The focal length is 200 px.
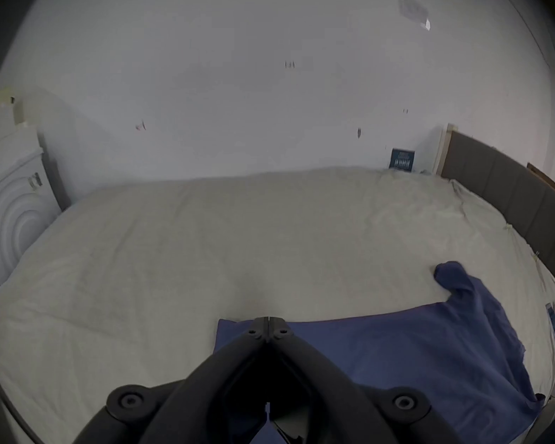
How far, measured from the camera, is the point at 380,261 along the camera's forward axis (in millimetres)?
388

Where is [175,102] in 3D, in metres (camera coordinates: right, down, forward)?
(-0.403, -0.490, 0.646)

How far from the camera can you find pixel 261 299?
0.314 meters

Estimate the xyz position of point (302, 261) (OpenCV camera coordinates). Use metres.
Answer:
(0.050, 0.078, 0.391)

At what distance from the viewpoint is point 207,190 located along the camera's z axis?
67.4 cm

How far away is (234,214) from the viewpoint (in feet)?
1.775

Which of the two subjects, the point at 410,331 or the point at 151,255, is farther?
the point at 151,255

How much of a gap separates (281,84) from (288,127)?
0.186m

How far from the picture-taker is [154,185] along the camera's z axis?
0.735 m

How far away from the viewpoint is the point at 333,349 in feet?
0.783

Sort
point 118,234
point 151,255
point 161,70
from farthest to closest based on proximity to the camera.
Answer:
point 161,70 → point 118,234 → point 151,255

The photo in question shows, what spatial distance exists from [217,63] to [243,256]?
0.731 m

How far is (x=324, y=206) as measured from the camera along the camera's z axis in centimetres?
57.7

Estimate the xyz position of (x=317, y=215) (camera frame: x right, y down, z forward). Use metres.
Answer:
(0.108, -0.017, 0.535)

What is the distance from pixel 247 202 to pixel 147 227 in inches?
11.91

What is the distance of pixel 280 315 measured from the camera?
289 mm

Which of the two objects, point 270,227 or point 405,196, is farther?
point 405,196

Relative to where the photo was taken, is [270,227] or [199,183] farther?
[199,183]

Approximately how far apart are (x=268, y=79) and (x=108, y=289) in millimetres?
853

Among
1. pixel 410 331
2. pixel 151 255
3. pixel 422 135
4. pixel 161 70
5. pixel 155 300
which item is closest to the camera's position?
pixel 410 331

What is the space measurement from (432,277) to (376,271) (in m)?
0.144

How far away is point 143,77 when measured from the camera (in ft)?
1.807

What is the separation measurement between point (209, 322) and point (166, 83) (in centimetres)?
85.0
